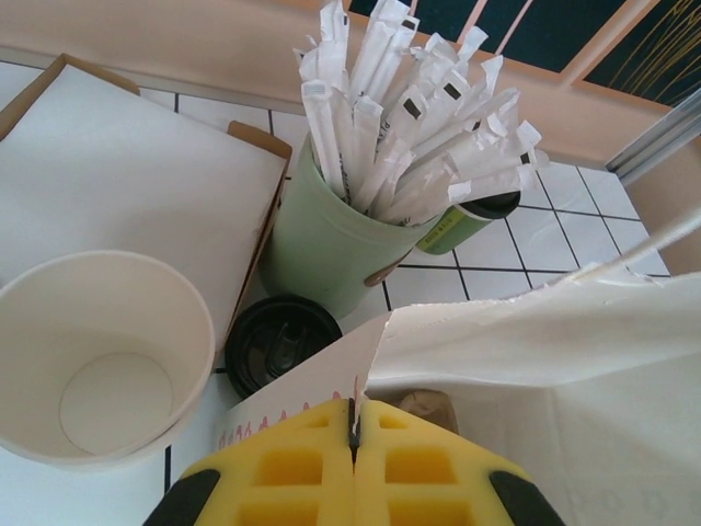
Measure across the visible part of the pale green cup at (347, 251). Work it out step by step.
True size ~ 9.3 cm
Edge pixels: (279, 211), (386, 275)
Apparent size = sqrt((386 - 279)**2 + (275 - 211)**2) = 125 px
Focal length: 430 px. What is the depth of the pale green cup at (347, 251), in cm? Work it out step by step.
Depth = focal length * true size / apparent size = 430 * 9.3 / 125 = 32.0 cm
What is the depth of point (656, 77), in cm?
60.8
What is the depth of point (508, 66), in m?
0.547
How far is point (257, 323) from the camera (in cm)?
34.0
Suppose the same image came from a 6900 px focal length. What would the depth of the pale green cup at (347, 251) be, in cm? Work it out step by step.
Depth = focal length * true size / apparent size = 6900 * 9.3 / 125 = 513.4 cm
